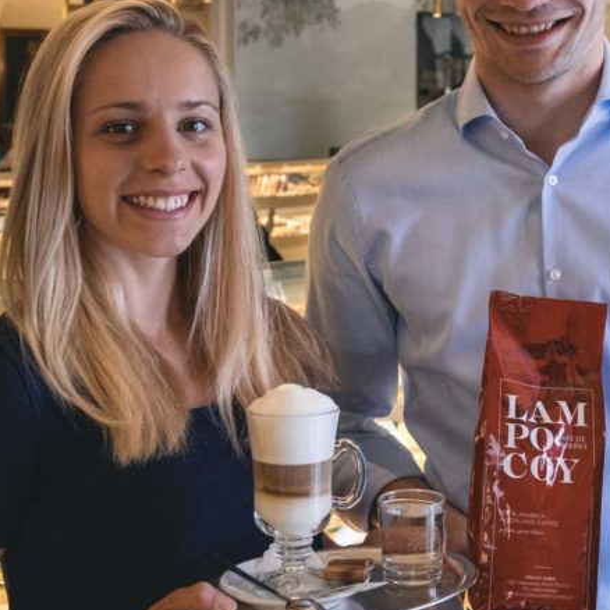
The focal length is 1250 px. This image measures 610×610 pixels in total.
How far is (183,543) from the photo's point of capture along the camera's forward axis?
128cm

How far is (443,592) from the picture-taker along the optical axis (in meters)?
1.24

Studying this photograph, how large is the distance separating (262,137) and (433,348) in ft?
26.7

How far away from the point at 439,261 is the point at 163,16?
0.44m

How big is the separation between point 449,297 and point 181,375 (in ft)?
1.14

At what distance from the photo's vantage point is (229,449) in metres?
1.35

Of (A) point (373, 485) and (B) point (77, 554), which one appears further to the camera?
(A) point (373, 485)

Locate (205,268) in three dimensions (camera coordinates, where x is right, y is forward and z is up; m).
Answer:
(-0.11, 1.44, 0.04)

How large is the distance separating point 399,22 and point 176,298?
9.16 m

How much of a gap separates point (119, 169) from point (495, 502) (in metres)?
0.53

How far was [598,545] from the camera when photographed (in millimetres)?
1318

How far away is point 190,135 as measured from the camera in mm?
1370

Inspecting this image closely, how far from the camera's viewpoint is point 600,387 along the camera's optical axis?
132 cm

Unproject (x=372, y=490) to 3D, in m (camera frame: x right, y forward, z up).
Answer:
(0.08, 1.56, -0.23)

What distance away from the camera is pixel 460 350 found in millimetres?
1522

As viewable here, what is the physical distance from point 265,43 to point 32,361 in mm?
8348

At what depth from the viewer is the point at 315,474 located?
3.95 ft

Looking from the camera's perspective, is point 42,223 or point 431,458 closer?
point 42,223

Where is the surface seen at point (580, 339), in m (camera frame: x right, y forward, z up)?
(0.30, 1.32, -0.04)

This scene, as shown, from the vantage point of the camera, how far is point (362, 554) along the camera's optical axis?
1325 mm
